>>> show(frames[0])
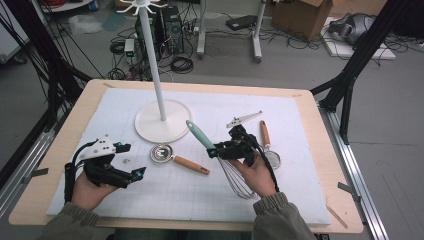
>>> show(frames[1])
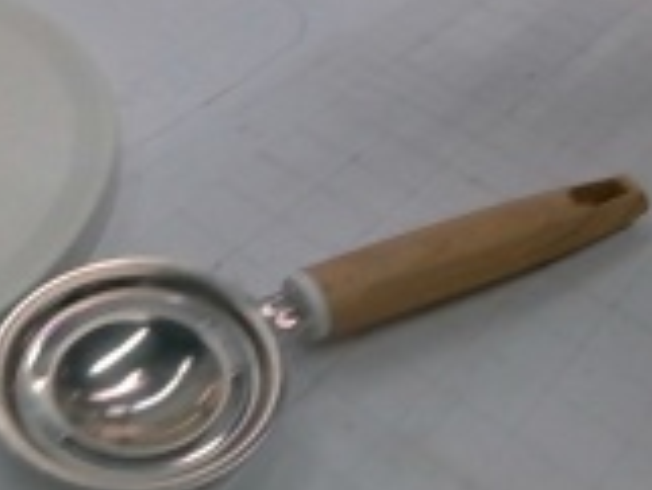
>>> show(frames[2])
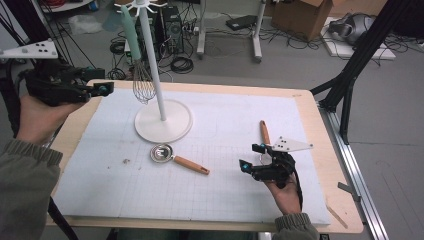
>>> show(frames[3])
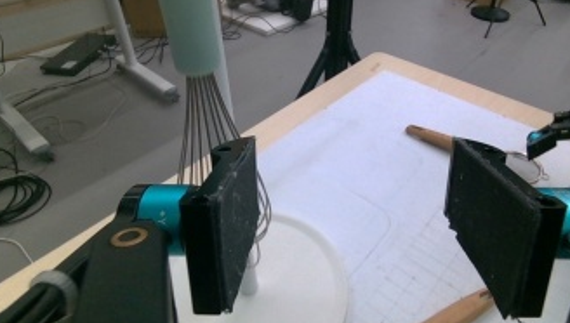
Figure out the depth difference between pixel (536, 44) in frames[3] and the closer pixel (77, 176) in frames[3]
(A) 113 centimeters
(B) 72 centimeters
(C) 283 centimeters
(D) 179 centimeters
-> (B) 72 centimeters
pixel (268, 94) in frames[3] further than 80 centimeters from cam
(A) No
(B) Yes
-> (B) Yes
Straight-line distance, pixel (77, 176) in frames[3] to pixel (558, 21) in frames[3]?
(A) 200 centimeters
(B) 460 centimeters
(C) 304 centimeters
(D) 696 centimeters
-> (C) 304 centimeters
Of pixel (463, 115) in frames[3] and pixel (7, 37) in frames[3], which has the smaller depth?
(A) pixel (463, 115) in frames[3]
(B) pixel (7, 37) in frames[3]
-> (A) pixel (463, 115) in frames[3]
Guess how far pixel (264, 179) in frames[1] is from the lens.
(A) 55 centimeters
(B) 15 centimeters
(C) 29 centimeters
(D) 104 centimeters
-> (C) 29 centimeters
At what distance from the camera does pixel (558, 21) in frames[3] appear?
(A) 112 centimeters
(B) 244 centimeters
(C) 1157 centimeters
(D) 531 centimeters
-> (B) 244 centimeters
